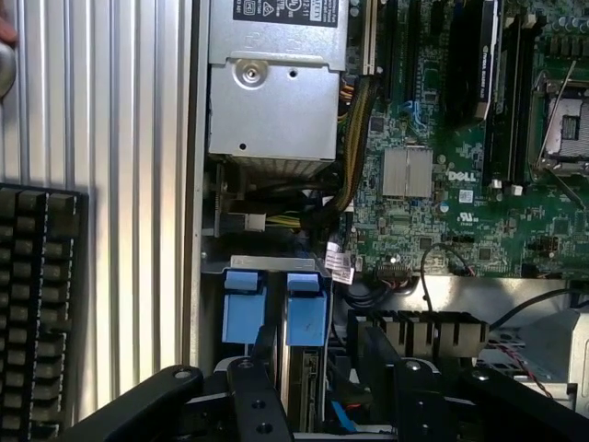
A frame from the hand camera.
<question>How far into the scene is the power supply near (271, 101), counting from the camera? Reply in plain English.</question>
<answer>17.7 cm.</answer>
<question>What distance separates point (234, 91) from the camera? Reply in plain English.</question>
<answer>The camera is 17.6 cm from point (234, 91).</answer>
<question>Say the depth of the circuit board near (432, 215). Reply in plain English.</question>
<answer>Looks like 33.5 cm.</answer>
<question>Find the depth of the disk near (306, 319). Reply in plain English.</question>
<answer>I'd estimate 19.5 cm.</answer>
